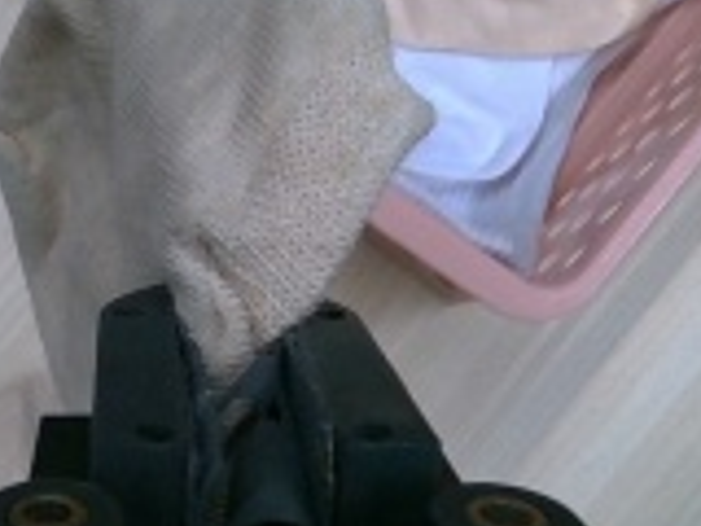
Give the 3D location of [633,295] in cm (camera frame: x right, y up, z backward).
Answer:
(9.2, -1.2, -34.6)

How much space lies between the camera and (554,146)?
13.18 inches

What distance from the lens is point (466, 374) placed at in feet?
1.095

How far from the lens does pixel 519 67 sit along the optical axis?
0.329 meters

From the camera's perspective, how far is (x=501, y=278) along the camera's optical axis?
0.251 metres

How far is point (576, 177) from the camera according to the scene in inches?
12.90

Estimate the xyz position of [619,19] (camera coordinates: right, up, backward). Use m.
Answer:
(0.083, 0.077, -0.333)

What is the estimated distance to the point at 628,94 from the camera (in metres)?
0.346

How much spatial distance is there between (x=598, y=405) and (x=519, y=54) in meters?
0.118

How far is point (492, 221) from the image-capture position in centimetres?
31.6

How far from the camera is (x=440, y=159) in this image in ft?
1.045

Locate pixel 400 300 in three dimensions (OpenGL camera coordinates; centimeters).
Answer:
(1.5, -1.3, -33.3)

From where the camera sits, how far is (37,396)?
1.011ft
